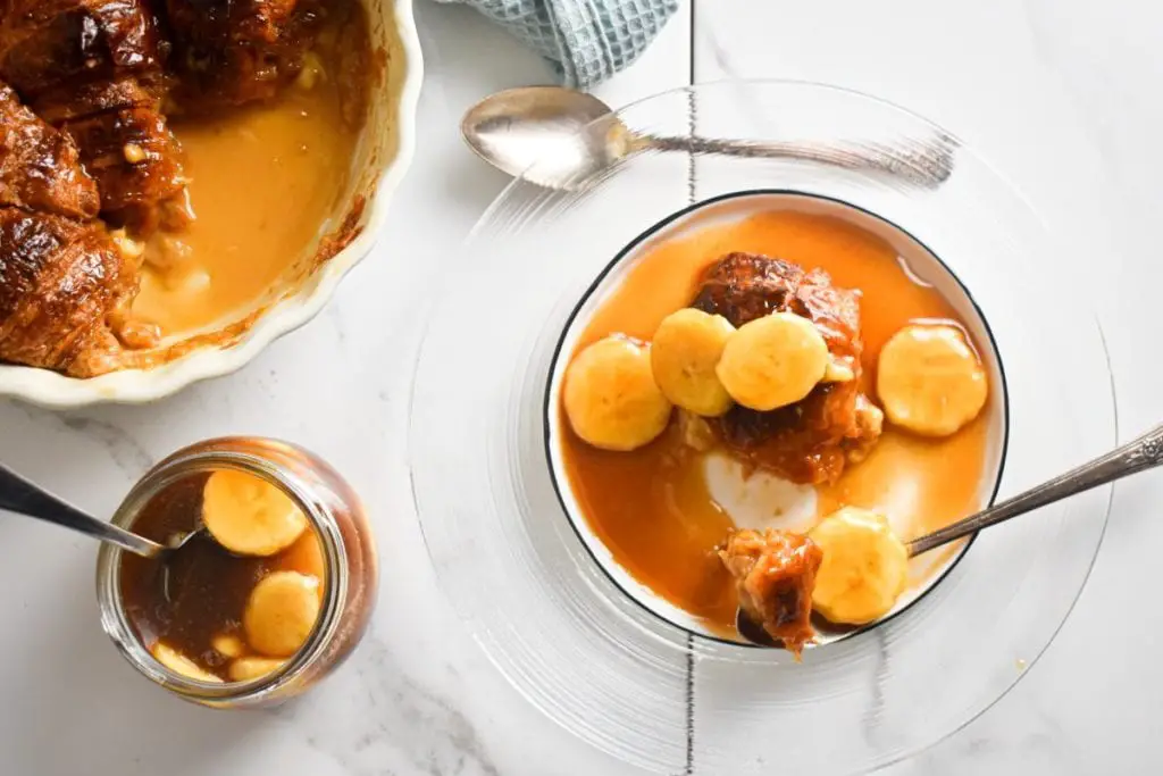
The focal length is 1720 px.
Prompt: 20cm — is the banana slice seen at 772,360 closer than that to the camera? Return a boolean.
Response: False

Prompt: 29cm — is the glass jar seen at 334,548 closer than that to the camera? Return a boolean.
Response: False

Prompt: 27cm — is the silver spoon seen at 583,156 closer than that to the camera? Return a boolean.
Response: False

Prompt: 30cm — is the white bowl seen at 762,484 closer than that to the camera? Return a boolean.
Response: False

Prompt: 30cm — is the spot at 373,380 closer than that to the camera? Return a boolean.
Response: False

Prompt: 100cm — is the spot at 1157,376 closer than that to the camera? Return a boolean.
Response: True

